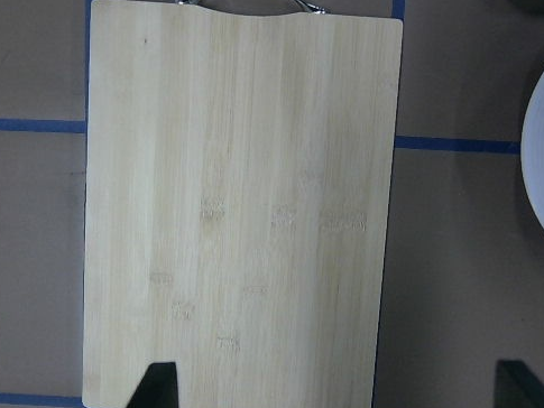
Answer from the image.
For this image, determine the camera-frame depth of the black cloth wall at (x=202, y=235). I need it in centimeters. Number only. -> no black cloth wall in this image
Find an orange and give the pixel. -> no orange in view
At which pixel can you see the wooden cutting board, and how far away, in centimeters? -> (x=243, y=209), 42.1 cm
